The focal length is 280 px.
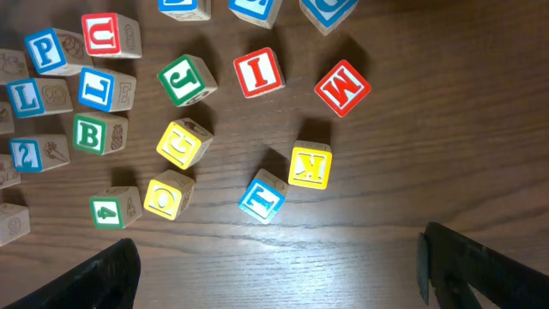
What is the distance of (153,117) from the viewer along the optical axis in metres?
0.26

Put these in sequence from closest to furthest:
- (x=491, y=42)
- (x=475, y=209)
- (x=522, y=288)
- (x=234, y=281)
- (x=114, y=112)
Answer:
1. (x=522, y=288)
2. (x=491, y=42)
3. (x=475, y=209)
4. (x=114, y=112)
5. (x=234, y=281)

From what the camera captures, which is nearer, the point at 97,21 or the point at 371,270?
the point at 97,21

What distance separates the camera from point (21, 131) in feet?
0.91

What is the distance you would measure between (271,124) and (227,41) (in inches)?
3.05

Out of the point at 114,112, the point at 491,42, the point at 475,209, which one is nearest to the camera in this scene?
the point at 491,42

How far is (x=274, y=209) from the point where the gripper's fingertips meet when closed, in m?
0.13

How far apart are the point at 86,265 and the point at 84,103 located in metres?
0.20

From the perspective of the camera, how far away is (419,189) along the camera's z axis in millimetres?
236

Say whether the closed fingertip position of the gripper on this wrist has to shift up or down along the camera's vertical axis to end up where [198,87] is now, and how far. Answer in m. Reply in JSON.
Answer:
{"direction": "up", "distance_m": 0.085}

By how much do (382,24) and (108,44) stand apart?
213 millimetres

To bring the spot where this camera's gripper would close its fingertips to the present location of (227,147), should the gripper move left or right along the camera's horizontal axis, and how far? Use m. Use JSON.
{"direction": "left", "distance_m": 0.039}

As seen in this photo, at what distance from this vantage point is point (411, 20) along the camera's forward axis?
20.9 centimetres

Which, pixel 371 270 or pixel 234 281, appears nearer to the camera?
pixel 371 270

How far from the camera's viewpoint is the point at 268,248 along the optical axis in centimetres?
26.8

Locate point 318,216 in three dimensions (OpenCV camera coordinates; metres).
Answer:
(0.043, 0.058, 0.254)

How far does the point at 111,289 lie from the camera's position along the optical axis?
0.08m

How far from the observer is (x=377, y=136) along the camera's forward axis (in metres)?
0.23

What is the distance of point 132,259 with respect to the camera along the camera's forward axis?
0.301ft

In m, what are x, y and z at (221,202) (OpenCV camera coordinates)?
(-0.047, 0.047, 0.265)

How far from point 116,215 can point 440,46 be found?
0.999 feet

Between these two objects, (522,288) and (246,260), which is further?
(246,260)

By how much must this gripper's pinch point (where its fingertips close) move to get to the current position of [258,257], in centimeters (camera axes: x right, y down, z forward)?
(-1.3, 6.7, 17.7)

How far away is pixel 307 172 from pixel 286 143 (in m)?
0.04

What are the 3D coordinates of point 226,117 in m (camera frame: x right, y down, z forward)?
(-0.040, -0.032, 0.246)

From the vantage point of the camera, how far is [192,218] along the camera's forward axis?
273mm

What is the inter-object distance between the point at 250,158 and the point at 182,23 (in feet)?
0.42
